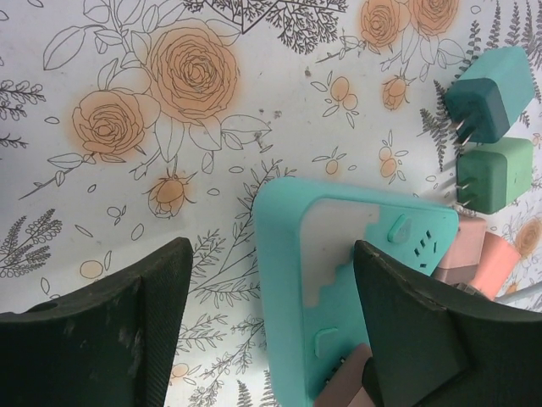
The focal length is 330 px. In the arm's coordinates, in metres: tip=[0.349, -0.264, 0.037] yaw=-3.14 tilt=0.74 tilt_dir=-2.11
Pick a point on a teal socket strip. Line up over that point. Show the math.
Teal socket strip: pixel (340, 255)
Spot straight below the gripper: (270, 246)
Error right in the image ≈ 0.027 m
Error up in the image ≈ -0.003 m
Image right, in the arm's axes = (cos(yaw), sin(yaw)) = (cos(-3.14), sin(-3.14)) = (-1.000, -0.002)
Image up, in the arm's axes = (-sin(yaw), cos(yaw)) = (0.002, -1.000)
Move = error right × image right + error up × image up = 0.027 × (-1.000, -0.002) + (-0.003) × (0.002, -1.000) = (-0.027, 0.003) m
Target = tip + move = (0.349, -0.264) + (-0.027, 0.003) = (0.322, -0.261) m
Distance to move = √((-0.027)² + 0.003²) = 0.027 m
Lined up already (within 0.02 m)? 0.027 ≥ 0.02, so no
